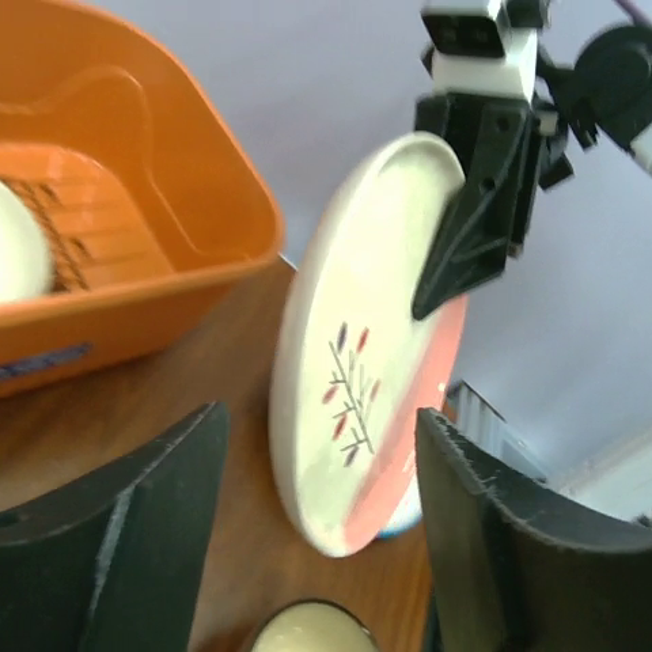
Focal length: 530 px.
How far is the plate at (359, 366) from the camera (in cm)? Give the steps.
Actual size ≈ 18.6 cm
Opposite edges: (316, 547), (420, 133)
Apparent size = √((420 − 316)² + (547 − 133)²) = 427 px
Depth = focal length × actual size ÷ apparent size = 530 × 18.6 ÷ 427 = 23.1 cm
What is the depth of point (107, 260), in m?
0.501
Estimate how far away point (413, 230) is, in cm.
26.4
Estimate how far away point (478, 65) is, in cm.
29.6
